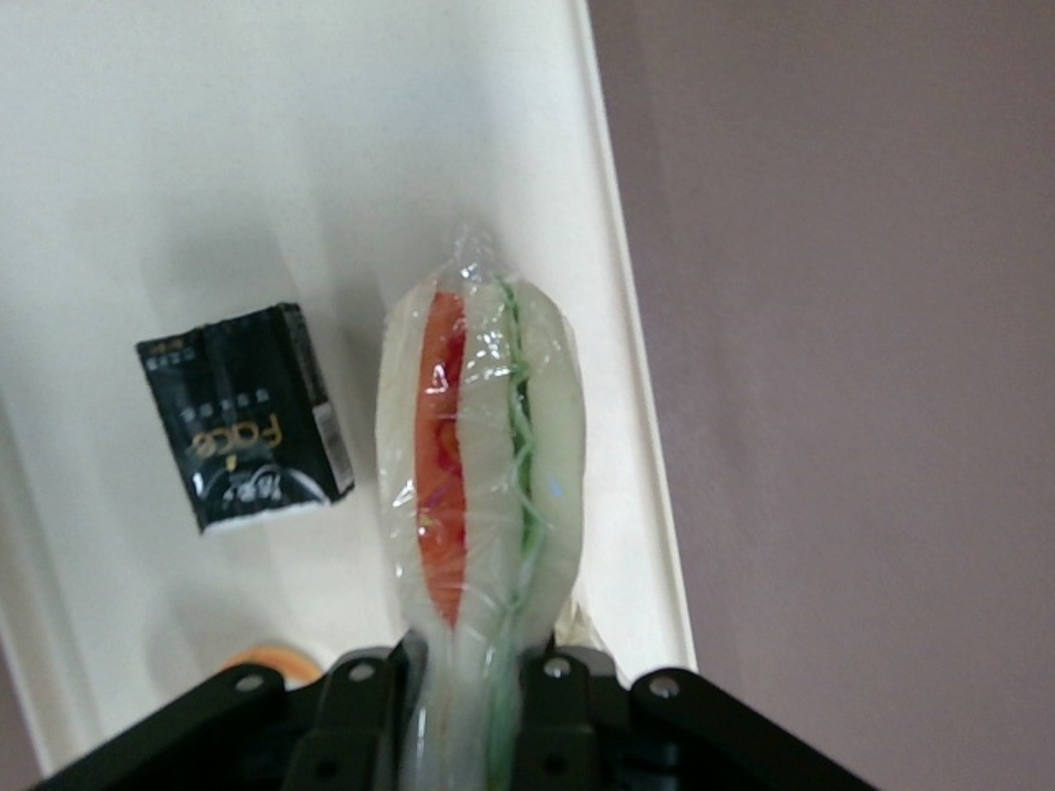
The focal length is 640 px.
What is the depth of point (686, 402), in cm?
24.8
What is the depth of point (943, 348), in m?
0.24
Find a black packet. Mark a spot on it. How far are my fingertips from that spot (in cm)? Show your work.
Where the fingertips would meet: at (494, 614), depth ≈ 15.5 cm
Black packet: at (248, 437), depth ≈ 21.7 cm
Ahead = object depth − fingertip depth = 21.7 − 15.5 = 6.2 cm
Right of the fingertips ≈ -8.9 cm
Down from the fingertips ≈ -3.9 cm
Straight-line distance = √(ahead² + right² + down²) = √(6.2² + (-8.9)² + (-3.9)²) = 11.5 cm
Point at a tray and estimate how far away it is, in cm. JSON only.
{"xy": [196, 200], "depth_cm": 23.4}
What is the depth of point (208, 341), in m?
0.21
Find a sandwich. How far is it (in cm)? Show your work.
Location: (480, 462)
Opposite edges: (381, 510), (582, 510)
Span in the image = 582 − 381 = 201 px
Actual span ≈ 4.6 cm
Distance from the camera = focal length × actual span / span in the image = 640 × 4.6 / 201 = 14.6 cm
